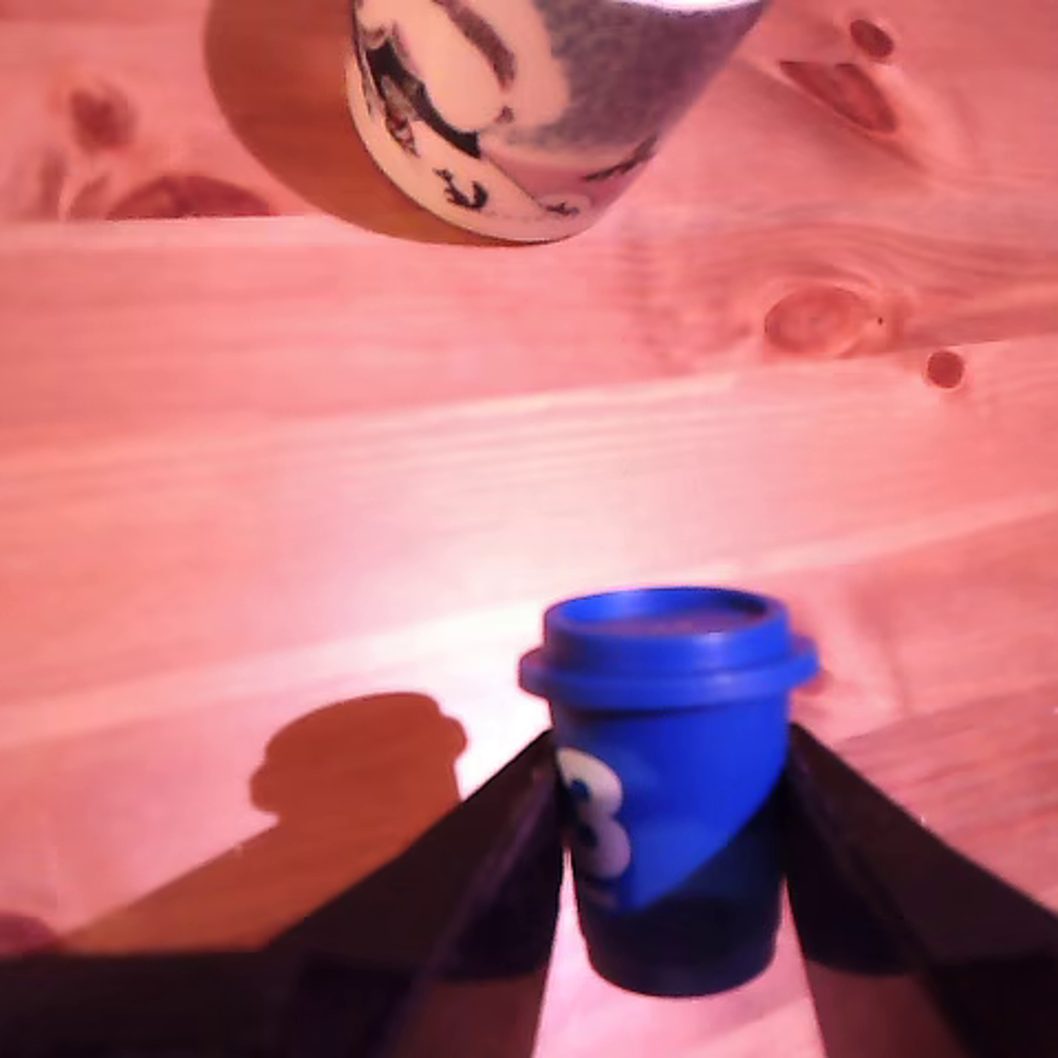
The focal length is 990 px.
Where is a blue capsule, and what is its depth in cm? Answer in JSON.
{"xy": [664, 774], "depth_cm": 10.6}
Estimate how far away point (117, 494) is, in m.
0.187
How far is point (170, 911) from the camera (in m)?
0.170
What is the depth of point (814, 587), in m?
0.238
